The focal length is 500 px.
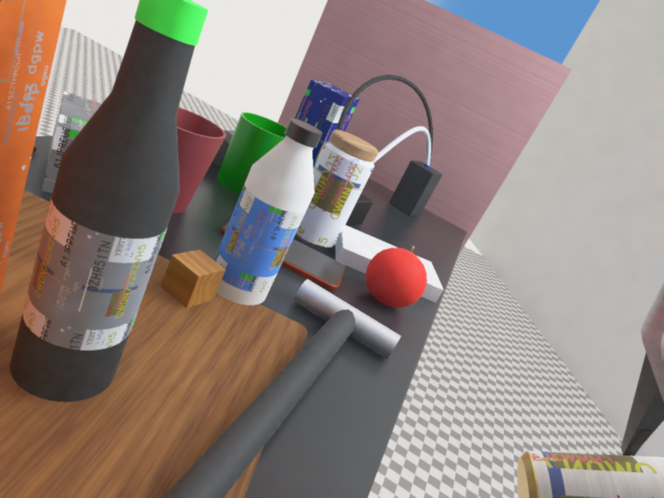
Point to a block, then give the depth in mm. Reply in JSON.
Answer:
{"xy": [192, 278], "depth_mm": 418}

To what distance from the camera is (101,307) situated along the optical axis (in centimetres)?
27.2

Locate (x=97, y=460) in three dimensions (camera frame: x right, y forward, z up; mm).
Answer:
(-127, 273, -115)

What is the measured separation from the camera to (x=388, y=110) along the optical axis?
113.4 centimetres

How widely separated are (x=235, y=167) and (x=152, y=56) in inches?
18.84

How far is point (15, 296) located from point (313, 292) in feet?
0.831

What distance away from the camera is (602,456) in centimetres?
30.8

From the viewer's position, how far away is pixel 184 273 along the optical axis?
42.2 cm

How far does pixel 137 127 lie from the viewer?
242 mm

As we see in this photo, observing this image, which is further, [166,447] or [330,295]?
[330,295]

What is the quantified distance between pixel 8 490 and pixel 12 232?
0.145 metres

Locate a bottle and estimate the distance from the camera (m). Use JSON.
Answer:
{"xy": [108, 215], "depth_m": 0.248}

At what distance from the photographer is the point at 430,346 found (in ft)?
8.860

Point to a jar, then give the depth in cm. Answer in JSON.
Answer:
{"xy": [336, 187], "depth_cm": 63.3}

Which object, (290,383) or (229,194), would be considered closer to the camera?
(290,383)

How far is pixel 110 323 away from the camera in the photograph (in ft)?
0.926

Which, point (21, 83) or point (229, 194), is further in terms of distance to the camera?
point (229, 194)

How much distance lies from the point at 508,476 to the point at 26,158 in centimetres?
215.7

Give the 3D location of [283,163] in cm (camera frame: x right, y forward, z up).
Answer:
(-4.1, 42.6, 7.2)

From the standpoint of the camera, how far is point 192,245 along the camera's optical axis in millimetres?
529
